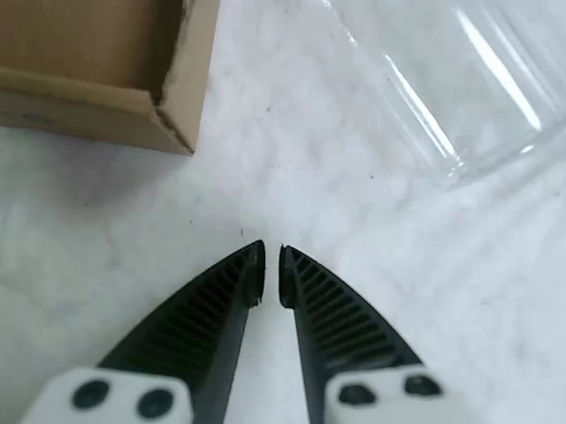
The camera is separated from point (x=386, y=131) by 0.19 meters.
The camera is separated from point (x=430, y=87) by 0.19 meters.
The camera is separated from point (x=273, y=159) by 0.18 meters.
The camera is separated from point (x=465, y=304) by 0.19 meters.
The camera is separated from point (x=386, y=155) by 0.19 meters.
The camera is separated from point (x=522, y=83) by 0.20 meters.
